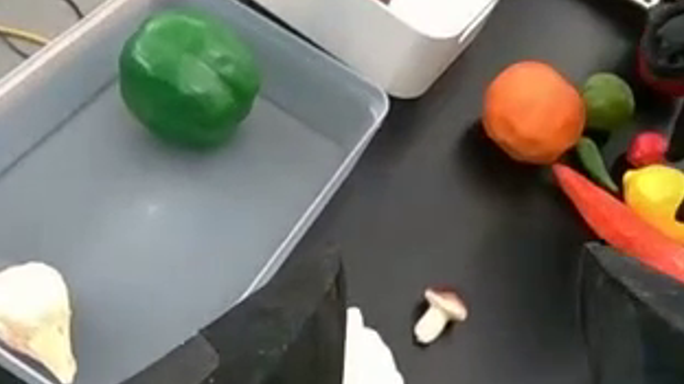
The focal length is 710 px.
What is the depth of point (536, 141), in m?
0.51
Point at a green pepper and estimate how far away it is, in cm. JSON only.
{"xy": [187, 69], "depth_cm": 43.1}
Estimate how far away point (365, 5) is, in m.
0.49
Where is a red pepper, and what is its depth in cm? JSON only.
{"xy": [621, 229], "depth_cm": 51.3}
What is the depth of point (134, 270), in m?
0.42
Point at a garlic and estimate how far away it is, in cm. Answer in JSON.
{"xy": [23, 303], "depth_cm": 35.8}
